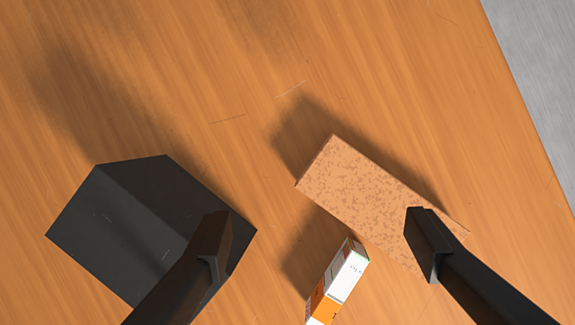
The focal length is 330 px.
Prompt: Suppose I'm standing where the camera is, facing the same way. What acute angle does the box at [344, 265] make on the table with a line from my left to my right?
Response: 60 degrees

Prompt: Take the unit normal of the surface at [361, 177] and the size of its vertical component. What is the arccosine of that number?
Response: 0 degrees

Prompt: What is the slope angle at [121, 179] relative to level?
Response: 90 degrees

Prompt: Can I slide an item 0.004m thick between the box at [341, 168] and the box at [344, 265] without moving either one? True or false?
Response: true

